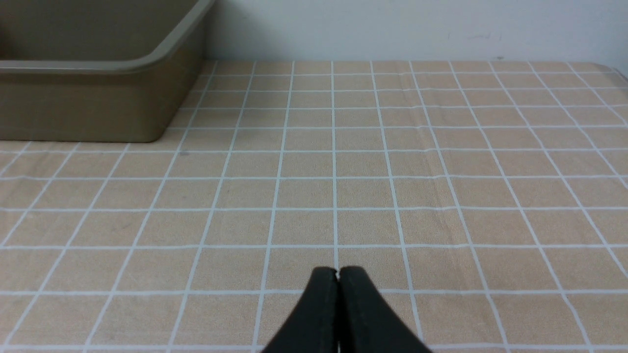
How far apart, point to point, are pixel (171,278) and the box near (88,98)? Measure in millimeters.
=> Going straight from pixel (171,278) to the box near (88,98) covers 182 millimeters.
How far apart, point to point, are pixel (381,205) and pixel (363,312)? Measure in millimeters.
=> Going straight from pixel (381,205) to pixel (363,312) covers 266 millimeters.
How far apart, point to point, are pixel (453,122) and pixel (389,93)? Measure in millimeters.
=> Going straight from pixel (453,122) to pixel (389,93) covers 85 millimeters.
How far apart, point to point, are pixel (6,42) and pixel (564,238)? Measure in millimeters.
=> Going straight from pixel (6,42) to pixel (564,238) covers 640 millimeters.
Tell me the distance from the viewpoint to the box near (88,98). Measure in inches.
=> The box near (88,98) has a depth from the camera of 14.7 inches.
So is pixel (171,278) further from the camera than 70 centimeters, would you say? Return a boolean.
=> False
